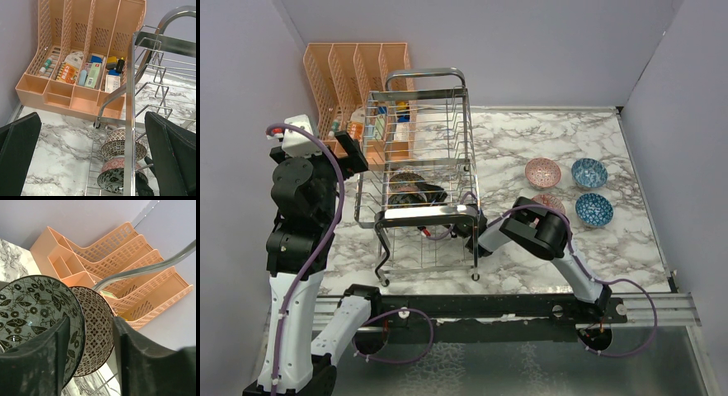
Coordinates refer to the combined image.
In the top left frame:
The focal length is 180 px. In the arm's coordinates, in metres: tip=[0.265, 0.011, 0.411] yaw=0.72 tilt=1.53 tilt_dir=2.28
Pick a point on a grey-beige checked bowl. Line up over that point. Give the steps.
Grey-beige checked bowl: at (114, 149)
Where the gripper would land: (77, 194)
Offset right in the image ≈ 0.080 m
Offset up in the image ≈ 0.082 m
Image right, in the arm's axes = (cos(yaw), sin(yaw)) = (cos(0.72), sin(0.72)) = (0.752, 0.659)
Image up, in the arm's axes = (-sin(yaw), cos(yaw)) = (-0.659, 0.752)
Move = offset right × image right + offset up × image up = 0.080 × (0.752, 0.659) + 0.082 × (-0.659, 0.752) = (0.006, 0.114) m
Target = tip + move = (0.265, 0.011) + (0.006, 0.114) = (0.271, 0.125) m
Length of the move = √(0.006² + 0.114²) = 0.114 m
Lined up to begin with (within 0.02 m)? 0.114 ≥ 0.02, so no
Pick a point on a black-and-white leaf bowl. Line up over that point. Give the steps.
Black-and-white leaf bowl: at (116, 180)
Where the gripper would land: (77, 194)
Offset right in the image ≈ 0.083 m
Offset up in the image ≈ 0.015 m
Image right, in the arm's axes = (cos(yaw), sin(yaw)) = (cos(0.72), sin(0.72)) = (0.752, 0.659)
Image up, in the arm's axes = (-sin(yaw), cos(yaw)) = (-0.659, 0.752)
Move = offset right × image right + offset up × image up = 0.083 × (0.752, 0.659) + 0.015 × (-0.659, 0.752) = (0.053, 0.066) m
Target = tip + move = (0.265, 0.011) + (0.053, 0.066) = (0.318, 0.077) m
Length of the move = √(0.053² + 0.066²) = 0.085 m
Lined up to begin with (within 0.02 m)? 0.085 ≥ 0.02, so no
